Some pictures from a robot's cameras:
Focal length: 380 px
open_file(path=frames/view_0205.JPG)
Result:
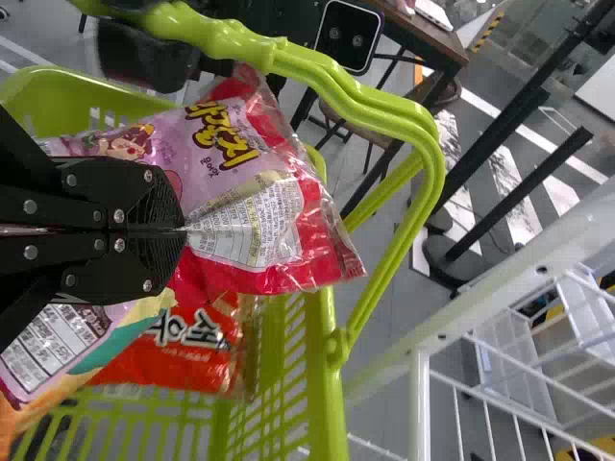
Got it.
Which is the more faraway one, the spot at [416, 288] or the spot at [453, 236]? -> the spot at [453, 236]
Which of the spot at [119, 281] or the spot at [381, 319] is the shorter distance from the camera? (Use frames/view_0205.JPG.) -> the spot at [119, 281]
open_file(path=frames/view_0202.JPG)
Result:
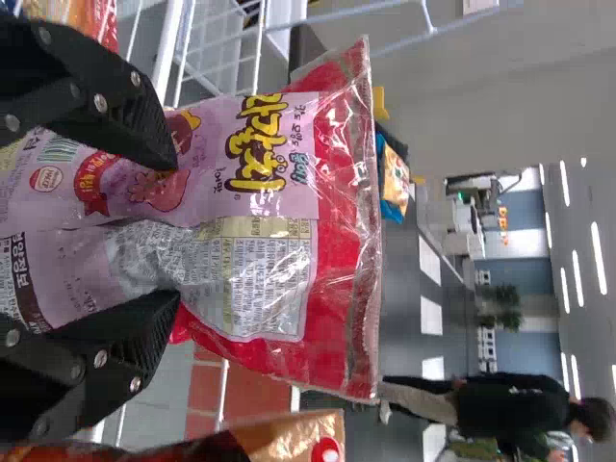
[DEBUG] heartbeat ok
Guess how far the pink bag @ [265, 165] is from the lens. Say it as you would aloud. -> fifteen centimetres
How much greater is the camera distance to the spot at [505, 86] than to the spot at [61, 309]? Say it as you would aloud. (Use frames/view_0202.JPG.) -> one hundred sixteen centimetres
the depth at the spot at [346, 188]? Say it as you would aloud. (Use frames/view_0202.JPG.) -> sixteen centimetres
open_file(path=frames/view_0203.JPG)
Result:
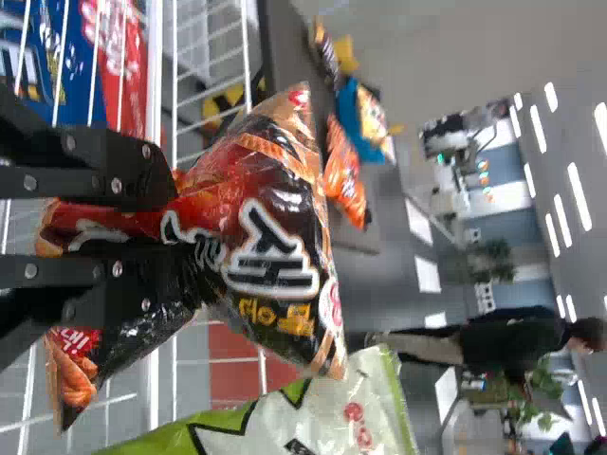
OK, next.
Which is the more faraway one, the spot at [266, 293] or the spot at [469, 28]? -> the spot at [469, 28]
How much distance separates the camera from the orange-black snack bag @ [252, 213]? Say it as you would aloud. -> fourteen centimetres
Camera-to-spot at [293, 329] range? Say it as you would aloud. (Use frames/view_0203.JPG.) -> fourteen centimetres
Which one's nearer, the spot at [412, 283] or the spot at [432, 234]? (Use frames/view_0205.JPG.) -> the spot at [412, 283]
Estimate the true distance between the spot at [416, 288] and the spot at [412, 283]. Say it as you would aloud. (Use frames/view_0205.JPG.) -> three centimetres
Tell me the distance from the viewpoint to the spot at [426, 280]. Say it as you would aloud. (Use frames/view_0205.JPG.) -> one hundred eighty-nine centimetres
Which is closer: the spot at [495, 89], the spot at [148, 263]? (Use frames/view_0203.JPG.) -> the spot at [148, 263]
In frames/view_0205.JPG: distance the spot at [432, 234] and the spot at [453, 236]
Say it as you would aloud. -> seventeen centimetres
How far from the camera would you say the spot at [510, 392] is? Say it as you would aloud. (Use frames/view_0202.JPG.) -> two hundred fifty-eight centimetres
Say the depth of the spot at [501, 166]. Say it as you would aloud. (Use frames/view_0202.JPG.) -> one hundred seventy-five centimetres
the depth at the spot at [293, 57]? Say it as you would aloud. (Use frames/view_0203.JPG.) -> one hundred eight centimetres
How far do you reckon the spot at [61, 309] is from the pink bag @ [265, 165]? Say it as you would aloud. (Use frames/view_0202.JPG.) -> ten centimetres
